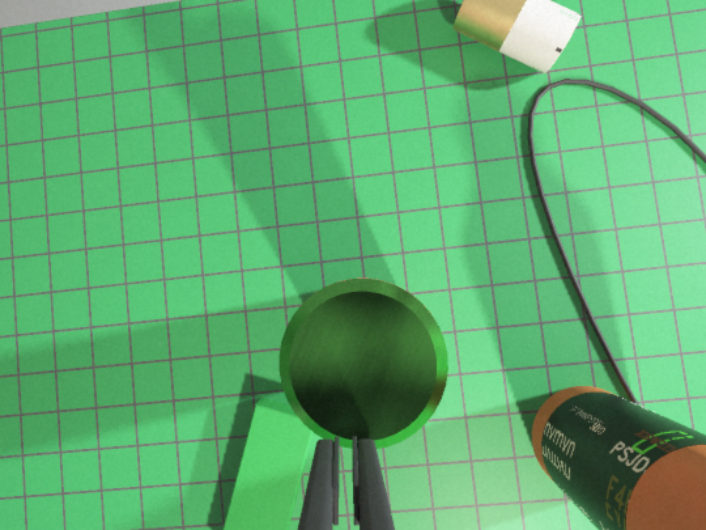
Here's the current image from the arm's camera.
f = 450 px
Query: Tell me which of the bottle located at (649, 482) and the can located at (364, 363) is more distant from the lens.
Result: the bottle
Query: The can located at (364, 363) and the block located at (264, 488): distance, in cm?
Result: roughly 15.8 centimetres
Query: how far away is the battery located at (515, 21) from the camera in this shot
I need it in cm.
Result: roughly 24.4 centimetres
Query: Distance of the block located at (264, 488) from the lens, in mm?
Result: roughly 251 millimetres
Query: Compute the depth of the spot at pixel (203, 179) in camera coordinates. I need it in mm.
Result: roughly 278 millimetres
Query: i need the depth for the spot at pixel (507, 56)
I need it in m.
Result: roughly 0.274 metres
